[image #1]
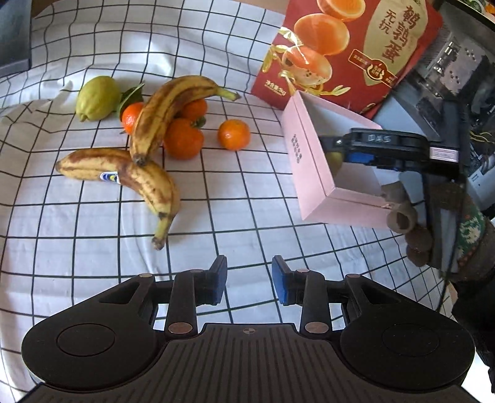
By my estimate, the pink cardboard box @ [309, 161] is twenty-seven centimetres from the camera.
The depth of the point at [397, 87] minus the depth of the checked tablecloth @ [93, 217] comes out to twenty-two centimetres.
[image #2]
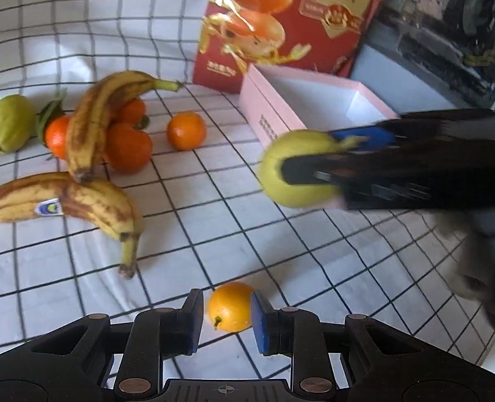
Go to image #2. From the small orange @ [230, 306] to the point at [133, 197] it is fourteen centimetres.
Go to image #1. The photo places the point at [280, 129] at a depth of thirty-seven centimetres.
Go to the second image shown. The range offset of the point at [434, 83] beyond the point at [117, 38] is seven centimetres.
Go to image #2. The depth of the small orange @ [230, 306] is eighteen centimetres.
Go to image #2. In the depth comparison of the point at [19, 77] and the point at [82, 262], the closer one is the point at [82, 262].
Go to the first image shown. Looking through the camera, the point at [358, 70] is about thirty-one centimetres away.
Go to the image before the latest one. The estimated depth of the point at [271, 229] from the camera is twenty-six centimetres.
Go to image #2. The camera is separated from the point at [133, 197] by twenty-six centimetres.
